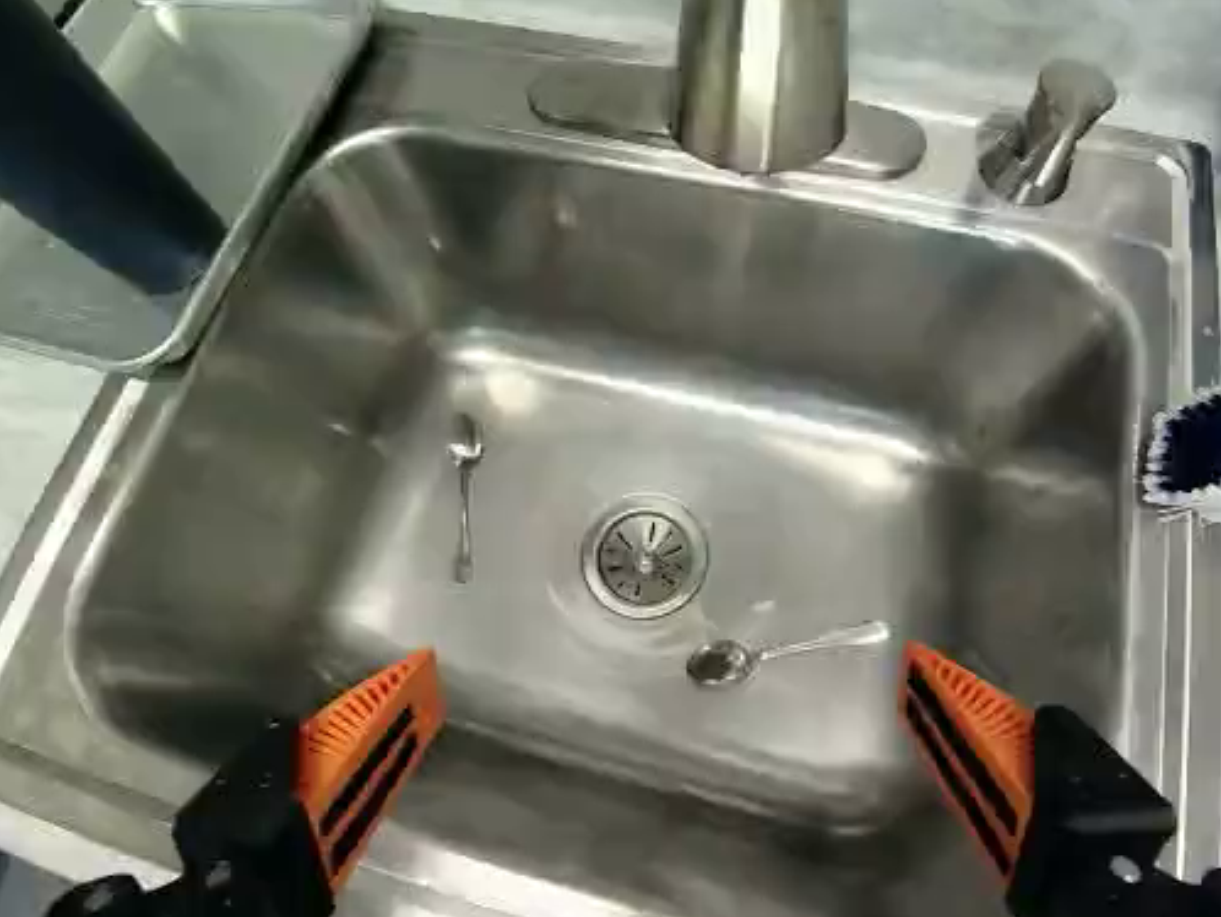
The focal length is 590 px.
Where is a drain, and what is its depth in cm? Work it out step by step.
Position in the image: (646, 557)
Edges: (582, 556), (707, 556)
Size in pixels = 707 - 582 = 125 px
Real size ≈ 11.6 cm
Distance = focal length · real size / size in pixels = 590 · 11.6 / 125 = 54.8 cm
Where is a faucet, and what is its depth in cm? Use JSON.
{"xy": [763, 35], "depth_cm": 14.9}
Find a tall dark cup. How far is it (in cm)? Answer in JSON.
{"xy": [35, 118], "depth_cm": 25.4}
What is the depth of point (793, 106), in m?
0.155
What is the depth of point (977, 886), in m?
0.319
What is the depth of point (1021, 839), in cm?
11.8
